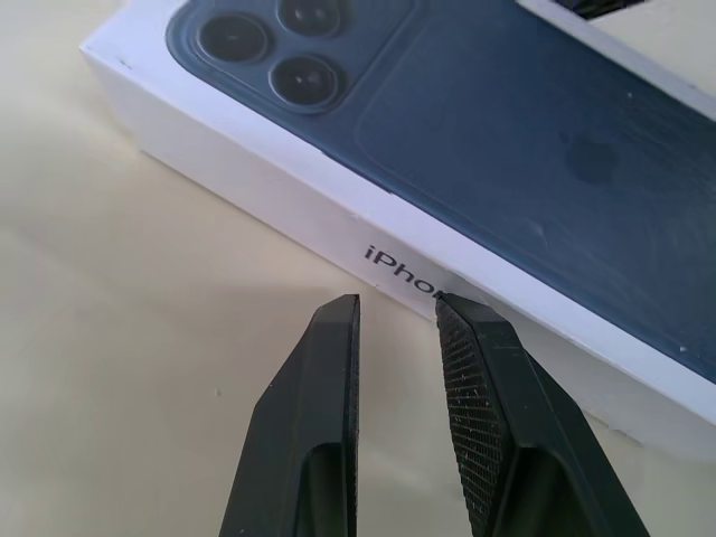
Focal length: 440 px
depth reading for the spot at pixel (497, 455):
6.1 centimeters.
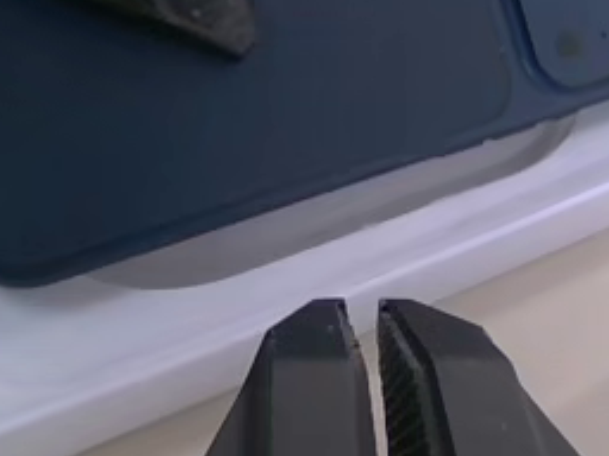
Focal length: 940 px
depth reading for the spot at pixel (60, 445):
15.9 centimeters.
